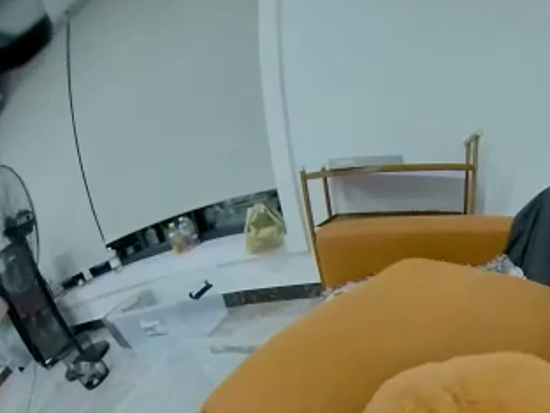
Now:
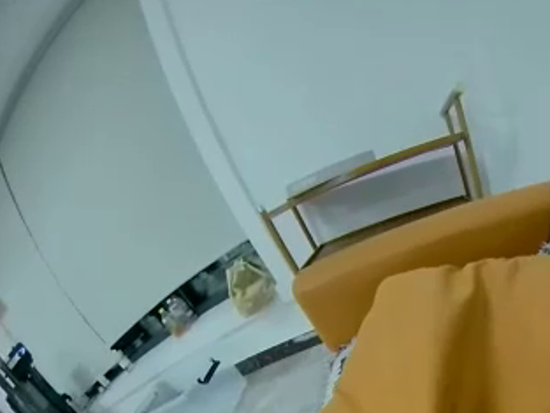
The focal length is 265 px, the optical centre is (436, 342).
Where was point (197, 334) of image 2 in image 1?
[198, 256]
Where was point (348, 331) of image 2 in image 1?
[345, 276]
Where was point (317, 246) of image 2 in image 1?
[332, 214]
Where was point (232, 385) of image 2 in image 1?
[214, 312]
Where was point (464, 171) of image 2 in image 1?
[467, 192]
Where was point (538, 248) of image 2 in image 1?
[492, 258]
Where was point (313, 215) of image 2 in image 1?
[337, 189]
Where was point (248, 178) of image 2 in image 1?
[295, 140]
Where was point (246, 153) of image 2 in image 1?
[301, 120]
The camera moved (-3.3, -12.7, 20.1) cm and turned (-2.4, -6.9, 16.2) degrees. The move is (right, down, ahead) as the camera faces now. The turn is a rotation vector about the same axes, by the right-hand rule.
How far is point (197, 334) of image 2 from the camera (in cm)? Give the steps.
In image 1: (198, 256)
Lens distortion: too large to triangulate
Depth ≈ 124.0 cm
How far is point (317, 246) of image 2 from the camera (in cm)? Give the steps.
In image 1: (332, 214)
Lens distortion: too large to triangulate
Depth ≈ 104.3 cm
